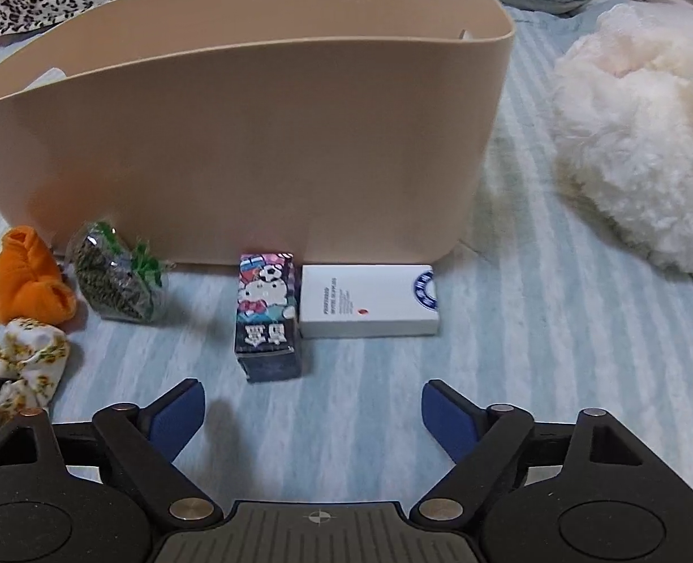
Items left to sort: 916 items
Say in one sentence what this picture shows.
A black two-fingered gripper is held over a striped light-blue cloth, facing two small boxes in front of a large beige bin.
I'd like the distance from the camera to the white box near (367, 301). Use millimetres.
Estimated at 179 mm.
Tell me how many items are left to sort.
916 items
Report the depth value at the cartoon carton near (267, 321). Use millimetres.
Looks like 162 mm.
i need the depth for pixel (154, 340)
Use millimetres.
Close to 180 mm.
How far is the fluffy white plush near (661, 157) from me, looking through this camera in millimetres?
The camera is 171 mm from the fluffy white plush near (661, 157).
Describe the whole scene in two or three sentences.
A large beige bin sits on a pale blue and white striped cloth, with a dark cartoon-printed box and a white box lying in front of it. To the left are an orange fabric item, a clear bag of something dark green, and a floral-patterned fabric item, while a fluffy white object is on the right. The two jaws of a black gripper with blue pads reach in from the bottom edge.
